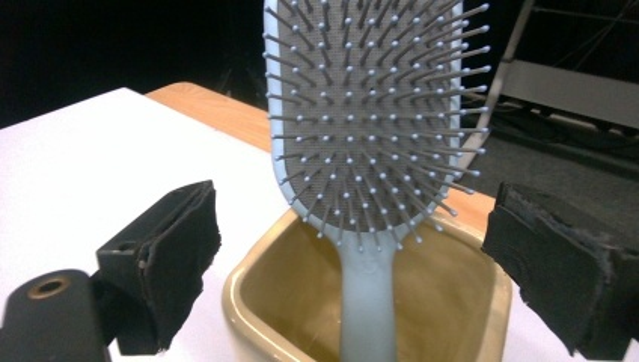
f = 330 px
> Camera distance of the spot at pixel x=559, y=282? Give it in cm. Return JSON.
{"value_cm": 6.8}
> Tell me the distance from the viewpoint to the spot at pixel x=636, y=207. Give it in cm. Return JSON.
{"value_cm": 128.3}
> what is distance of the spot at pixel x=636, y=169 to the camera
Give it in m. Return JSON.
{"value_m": 1.476}
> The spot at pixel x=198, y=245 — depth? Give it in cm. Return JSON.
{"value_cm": 7.9}
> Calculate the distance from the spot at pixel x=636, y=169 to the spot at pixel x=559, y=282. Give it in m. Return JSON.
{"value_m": 1.979}
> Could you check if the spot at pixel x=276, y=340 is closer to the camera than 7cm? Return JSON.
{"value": false}
